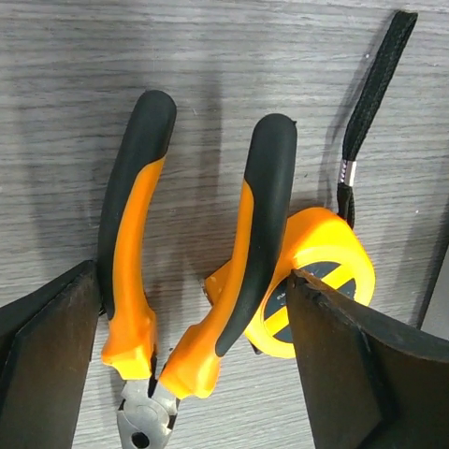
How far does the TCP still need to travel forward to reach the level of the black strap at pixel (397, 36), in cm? Roughly 5.3 centimetres.
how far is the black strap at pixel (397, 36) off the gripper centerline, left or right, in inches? Best guess: 2.7 inches to the right.
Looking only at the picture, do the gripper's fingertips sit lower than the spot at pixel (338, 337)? No.
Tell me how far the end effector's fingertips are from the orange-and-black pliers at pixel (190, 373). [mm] About 34 millimetres straight-line.
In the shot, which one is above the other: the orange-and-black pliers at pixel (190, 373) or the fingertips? In the shot, the fingertips are above the orange-and-black pliers at pixel (190, 373).
